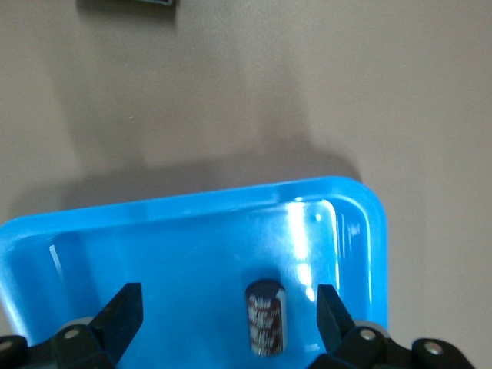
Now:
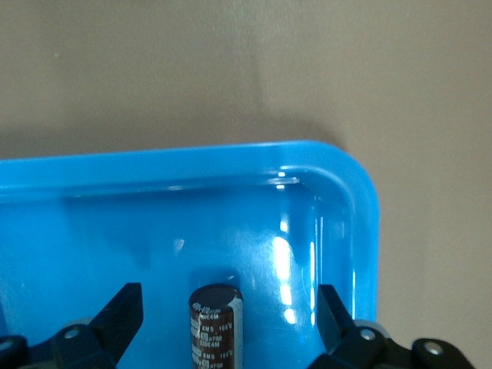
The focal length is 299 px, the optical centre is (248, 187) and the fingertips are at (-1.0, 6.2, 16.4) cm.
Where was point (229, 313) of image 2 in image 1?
[277, 302]
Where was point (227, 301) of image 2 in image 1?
[274, 293]
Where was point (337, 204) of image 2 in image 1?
[353, 217]
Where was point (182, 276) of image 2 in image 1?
[237, 274]
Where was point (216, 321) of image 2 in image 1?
[268, 309]
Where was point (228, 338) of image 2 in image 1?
[277, 320]
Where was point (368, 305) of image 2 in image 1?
[381, 292]
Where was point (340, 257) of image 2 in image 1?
[358, 256]
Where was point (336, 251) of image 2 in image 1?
[355, 249]
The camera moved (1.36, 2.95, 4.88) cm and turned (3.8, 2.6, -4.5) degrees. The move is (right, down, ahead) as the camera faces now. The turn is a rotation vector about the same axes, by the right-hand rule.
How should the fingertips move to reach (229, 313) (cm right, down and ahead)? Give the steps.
Match in image 1: (277, 302)
Lens distortion: small
With the camera's turn undone = (277, 302) rotated by (-3.8, -2.6, 4.5) degrees = (254, 326)
Shift in x = 254 − 229 = 25 px
Pixels from centre = 254 − 248 = 6 px
Depth = (focal length × move right − pixels from centre × move ahead) ÷ shift = (299 × 1.36 − 6 × 4.88) ÷ 25 = (406.64 − 29.28) ÷ 25 = 377.36 ÷ 25 = 15.1 cm
Right of the camera = (x − centre x) × depth ÷ focal length = (229 − 248) × 15.1 ÷ 299 = -1.0 cm
Down from the camera = (y − centre y) × depth ÷ focal length = (313 − 187) × 15.1 ÷ 299 = 6.4 cm
Offset = (right, down, depth) − fingertips = (-1.0, 6.4, 15.1) − (-1.0, 6.2, 16.4) = (0.0, 0.2, -1.3) cm
Would the fingertips close on that exact spot? yes
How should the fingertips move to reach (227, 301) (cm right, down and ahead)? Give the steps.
Match in image 1: (274, 293)
Lens distortion: small
With the camera's turn undone = (274, 293) rotated by (-3.8, -2.6, 4.5) degrees = (252, 317)
Shift in x = 252 − 227 = 25 px
Pixels from centre = 252 − 248 = 4 px
Depth = (focal length × move right − pixels from centre × move ahead) ÷ shift = (299 × 1.36 − 4 × 4.88) ÷ 25 = (406.64 − 19.52) ÷ 25 = 387.12 ÷ 25 = 15.5 cm
Right of the camera = (x − centre x) × depth ÷ focal length = (227 − 248) × 15.5 ÷ 299 = -1.1 cm
Down from the camera = (y − centre y) × depth ÷ focal length = (301 − 187) × 15.5 ÷ 299 = 5.9 cm
Offset = (right, down, depth) − fingertips = (-1.1, 5.9, 15.5) − (-1.0, 6.2, 16.4) = (-0.1, -0.3, -0.9) cm
Would the fingertips close on that exact spot? yes
